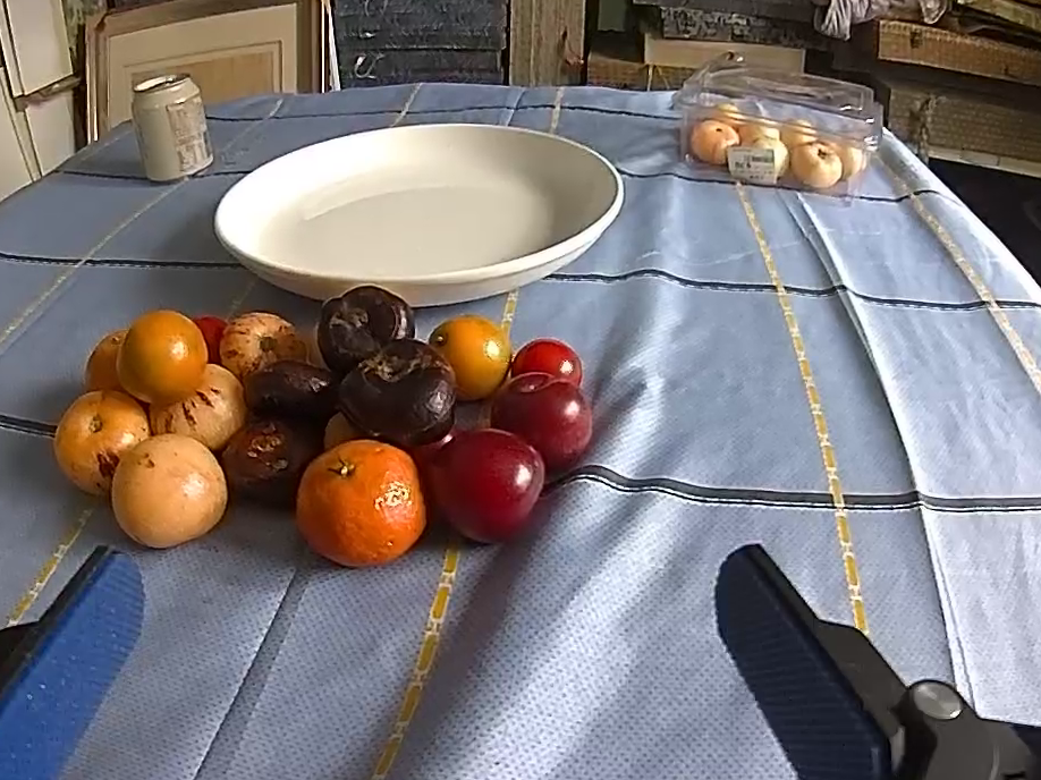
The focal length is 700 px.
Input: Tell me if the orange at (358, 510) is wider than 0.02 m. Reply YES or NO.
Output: YES
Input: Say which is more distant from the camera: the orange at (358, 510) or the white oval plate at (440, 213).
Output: the white oval plate
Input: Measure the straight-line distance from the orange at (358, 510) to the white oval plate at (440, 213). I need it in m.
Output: approximately 0.284 m
